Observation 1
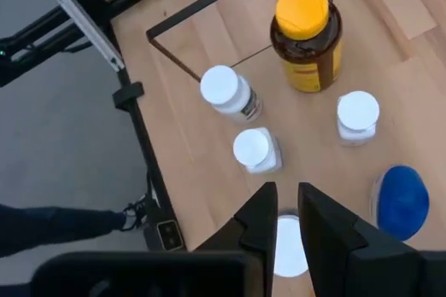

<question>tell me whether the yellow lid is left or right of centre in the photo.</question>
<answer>Right.</answer>
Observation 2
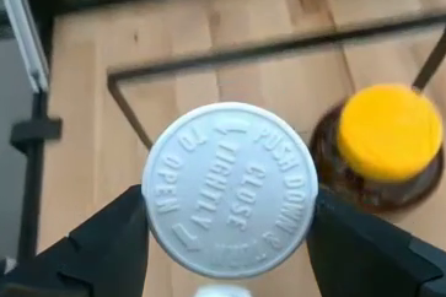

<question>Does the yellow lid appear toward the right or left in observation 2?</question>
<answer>Right.</answer>
